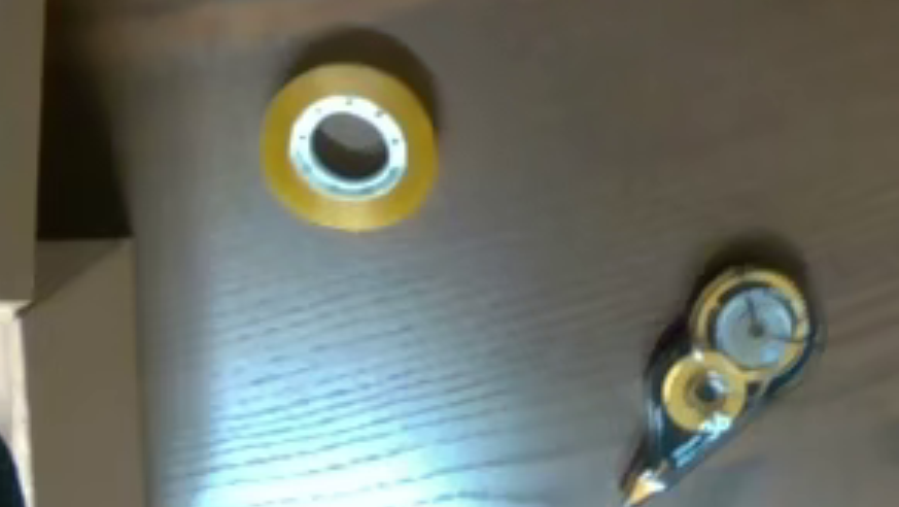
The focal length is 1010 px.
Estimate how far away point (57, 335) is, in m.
0.26
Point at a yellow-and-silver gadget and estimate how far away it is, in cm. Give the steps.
Position in the image: (709, 369)
Opposite edges: (637, 442), (798, 281)
Apparent size = sqrt((798 - 637)^2 + (442 - 281)^2) = 228 px
Actual size ≈ 8.1 cm
Depth = focal length * actual size / apparent size = 1010 * 8.1 / 228 = 35.9 cm
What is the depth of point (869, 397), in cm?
36.4
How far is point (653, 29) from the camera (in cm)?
34.4
